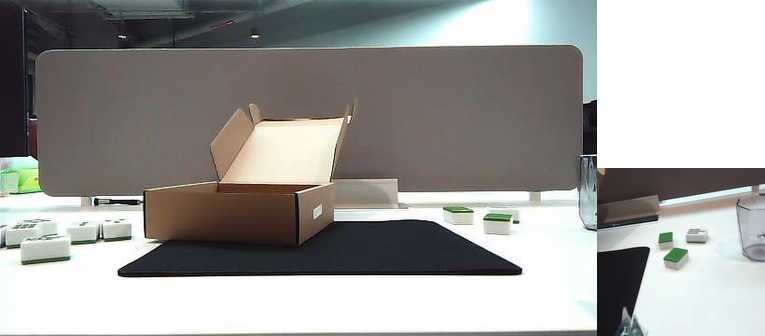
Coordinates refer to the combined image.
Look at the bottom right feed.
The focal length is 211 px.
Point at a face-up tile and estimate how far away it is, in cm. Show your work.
Location: (696, 235)
Endpoints: (685, 236), (707, 236)
Span in the image = 707 − 685 = 22 px
Real span ≈ 4.8 cm
Distance = focal length × real span / span in the image = 211 × 4.8 / 22 = 46.0 cm
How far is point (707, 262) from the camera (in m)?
0.404
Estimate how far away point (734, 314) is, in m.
0.287
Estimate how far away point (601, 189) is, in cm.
75.1
